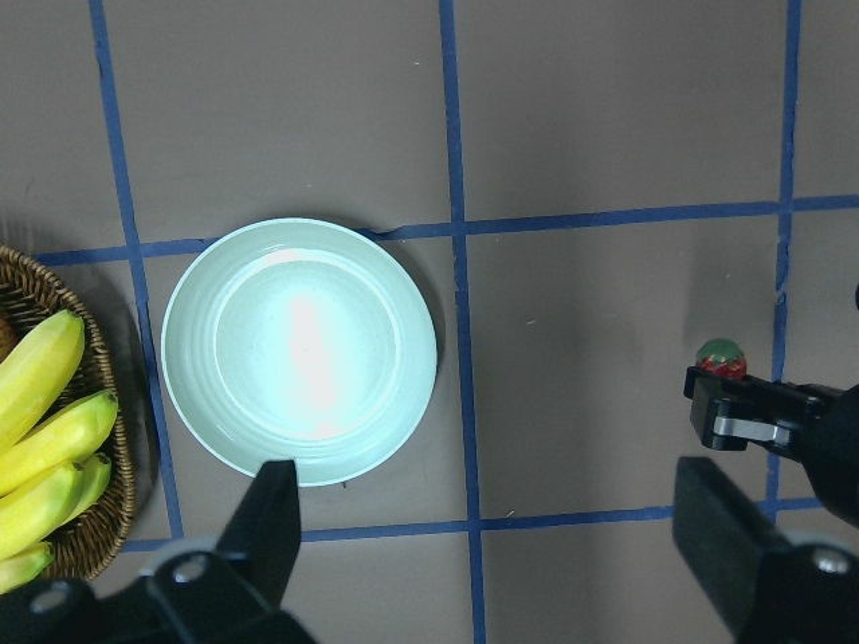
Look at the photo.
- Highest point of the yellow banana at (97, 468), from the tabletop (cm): 5.7
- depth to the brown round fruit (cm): 44.0
